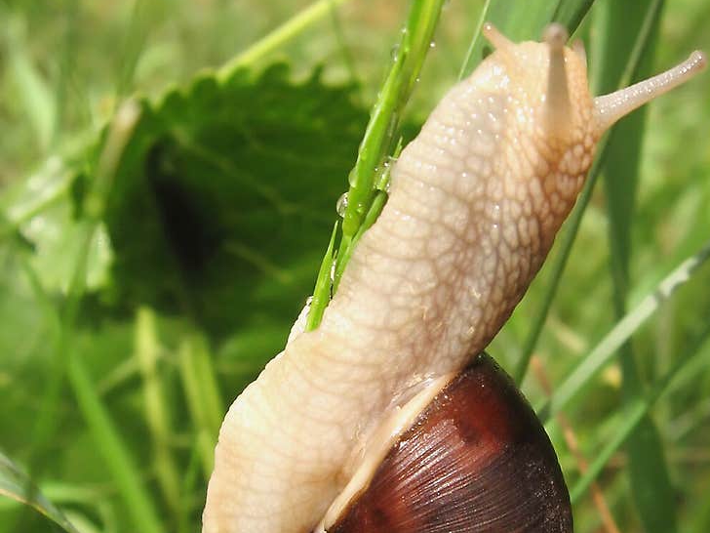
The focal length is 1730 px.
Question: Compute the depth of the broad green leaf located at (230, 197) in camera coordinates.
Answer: 25.3 centimetres

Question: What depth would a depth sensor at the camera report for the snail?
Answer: 17.9 centimetres

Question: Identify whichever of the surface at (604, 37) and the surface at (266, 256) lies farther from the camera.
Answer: the surface at (266, 256)

